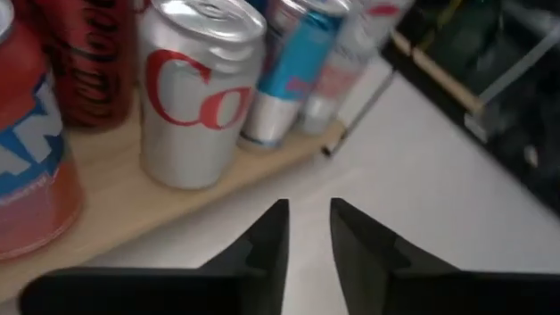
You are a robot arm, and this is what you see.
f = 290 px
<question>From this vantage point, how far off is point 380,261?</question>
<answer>~62 mm</answer>
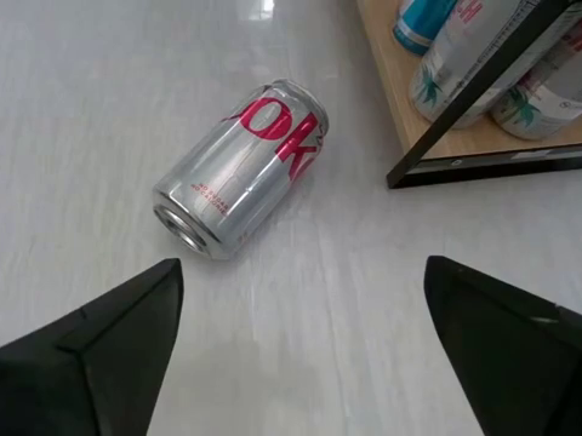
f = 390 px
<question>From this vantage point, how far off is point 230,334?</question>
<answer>~256 mm</answer>
